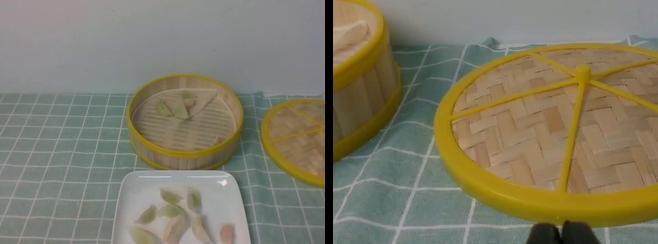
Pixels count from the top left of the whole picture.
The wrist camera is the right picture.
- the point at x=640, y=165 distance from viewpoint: 32.6 cm
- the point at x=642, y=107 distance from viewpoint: 38.6 cm
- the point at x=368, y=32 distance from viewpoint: 51.4 cm
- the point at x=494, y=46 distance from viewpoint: 57.6 cm
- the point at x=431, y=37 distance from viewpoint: 58.6 cm
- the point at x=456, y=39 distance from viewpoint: 58.5 cm
